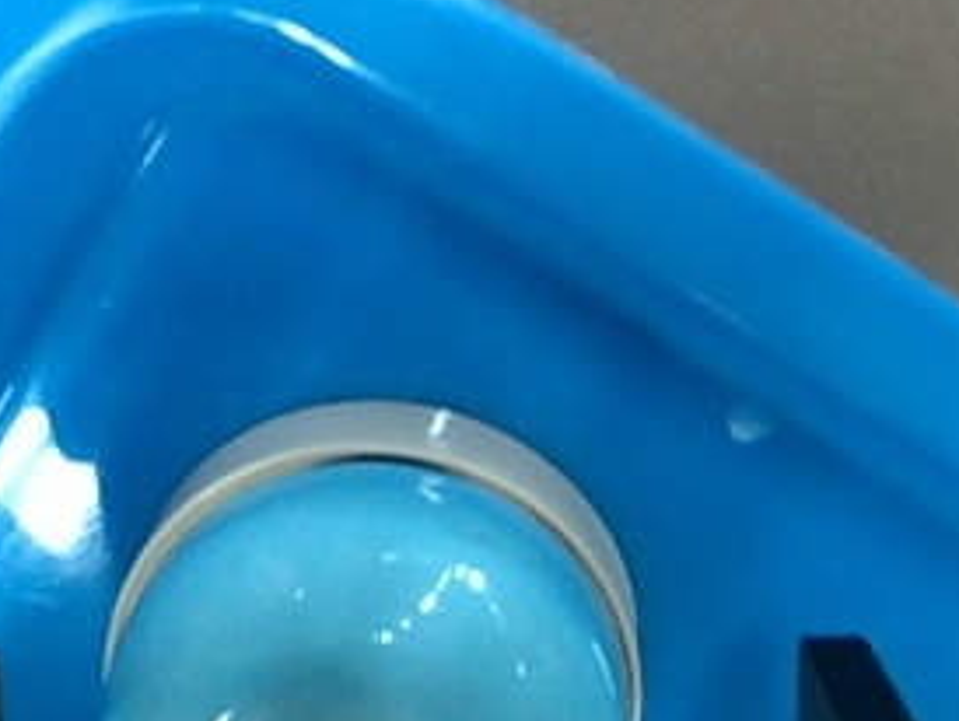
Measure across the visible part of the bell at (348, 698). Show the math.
Actual size ≈ 5.9 cm
Endpoints: (106, 698), (642, 698)
Size in pixels = 642 - 106 = 536 px
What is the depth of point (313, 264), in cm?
16.4
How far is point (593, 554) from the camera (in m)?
0.157
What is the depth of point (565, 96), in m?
0.129
